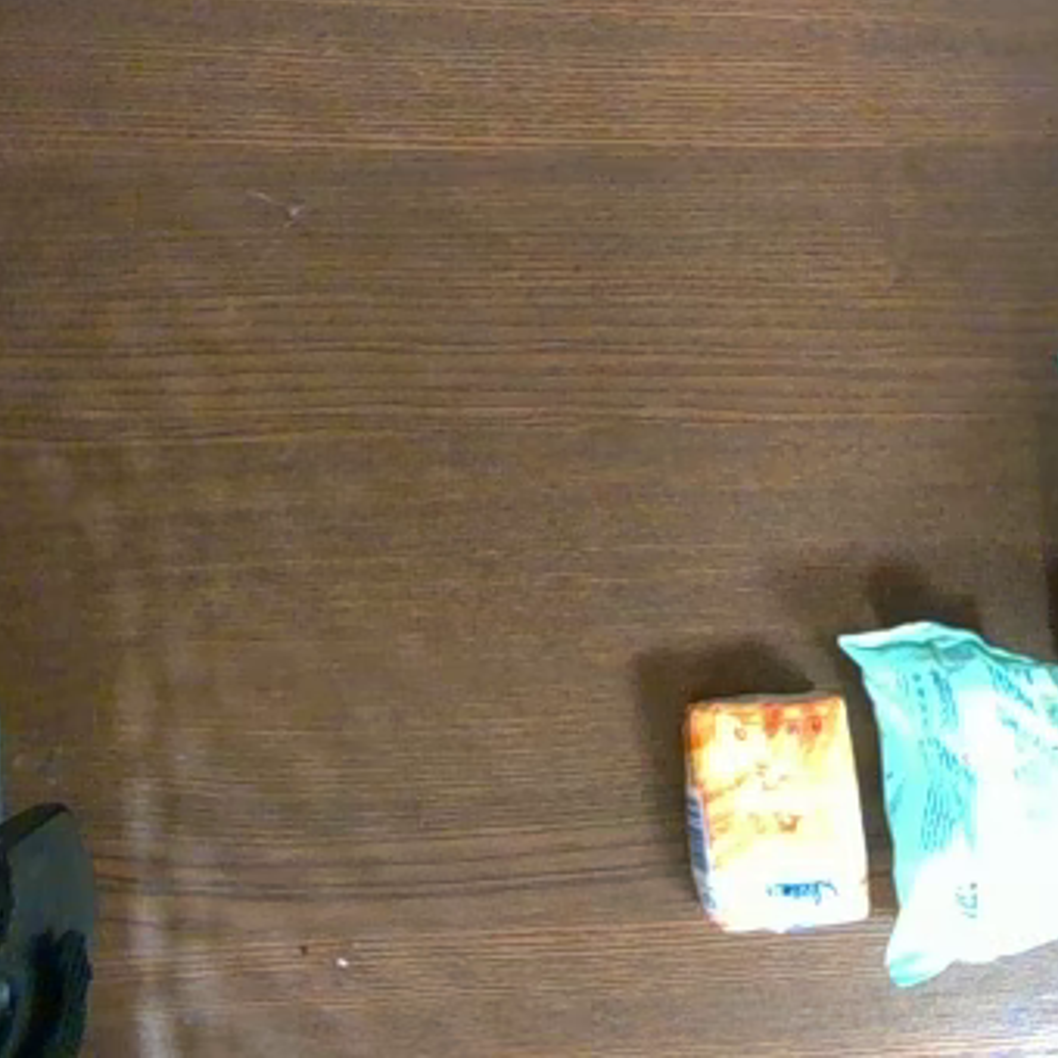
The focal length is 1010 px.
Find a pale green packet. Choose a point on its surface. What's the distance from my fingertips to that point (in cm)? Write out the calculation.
Where the fingertips would meet: at (584, 857), depth ~ 9.5 cm
Pale green packet: at (981, 779), depth ~ 32.0 cm
Forward = object depth - fingertip depth = 32.0 - 9.5 = 22.5 cm
Right of the fingertips ~ 12.4 cm
Down from the fingertips ~ 5.5 cm
Total distance = sqrt(forward**2 + right**2 + down**2) = sqrt(22.5**2 + 12.4**2 + 5.5**2) = 26.3 cm
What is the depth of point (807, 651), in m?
0.36
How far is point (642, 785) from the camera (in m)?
0.36
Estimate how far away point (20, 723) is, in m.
0.35
